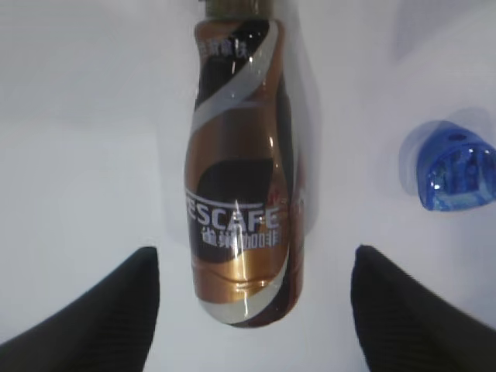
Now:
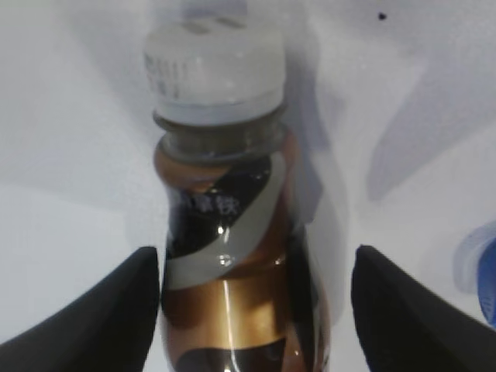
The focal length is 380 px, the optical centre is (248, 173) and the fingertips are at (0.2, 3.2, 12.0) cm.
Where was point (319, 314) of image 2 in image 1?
[297, 157]
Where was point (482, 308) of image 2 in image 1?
[420, 198]
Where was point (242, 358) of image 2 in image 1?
[244, 168]
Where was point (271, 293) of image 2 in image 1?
[266, 122]
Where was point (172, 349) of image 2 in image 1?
[196, 172]
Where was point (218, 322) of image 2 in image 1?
[230, 140]
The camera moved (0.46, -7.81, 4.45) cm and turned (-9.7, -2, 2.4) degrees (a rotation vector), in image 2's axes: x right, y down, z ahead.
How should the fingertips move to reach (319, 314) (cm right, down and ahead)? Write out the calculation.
Same point in image 1: (297, 157)
Lens distortion: small
Corrected for the turn = (297, 157) rotated by (9.7, 2, -2.4) degrees = (310, 89)
Parallax in y = 89 - 314 = -225 px
Pixels from centre = 89 - 173 = -84 px
Depth = (focal length * move down - pixels from centre * move ahead) / parallax = (380 * (-7.81) - (-84) * 4.45) / (-225) = (-2967.8 - (-373.8)) / (-225) = -2594 / (-225) = 11.5 cm
Right of the camera = (x - centre x) * depth / focal length = (319 - 248) * 11.5 / 380 = 2.1 cm
Down from the camera = (y - centre y) * depth / focal length = (314 - 173) * 11.5 / 380 = 4.3 cm
From the fingertips = (right, down, depth) - fingertips = (2.1, 4.3, 11.5) - (0.2, 3.2, 12.0) = (1.9, 1.1, -0.5) cm
Between the fingers? yes
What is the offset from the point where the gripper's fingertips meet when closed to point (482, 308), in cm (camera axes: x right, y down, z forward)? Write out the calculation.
Same point in image 1: (420, 198)
Lens distortion: small
Corrected for the turn = (420, 198) rotated by (9.7, 2, -2.4) degrees = (437, 126)
Parallax in y = 126 - 308 = -182 px
Pixels from centre = 126 - 173 = -47 px
Depth = (focal length * move down - pixels from centre * move ahead) / parallax = (380 * (-7.81) - (-47) * 4.45) / (-182) = (-2967.8 - (-209.15)) / (-182) = -2758.65 / (-182) = 15.2 cm
Right of the camera ~ 9.2 cm
Down from the camera ~ 5.3 cm
From the fingertips = (right, down, depth) - fingertips = (9.2, 5.3, 15.2) - (0.2, 3.2, 12.0) = (9.0, 2.1, 3.2) cm
Between the fingers? no
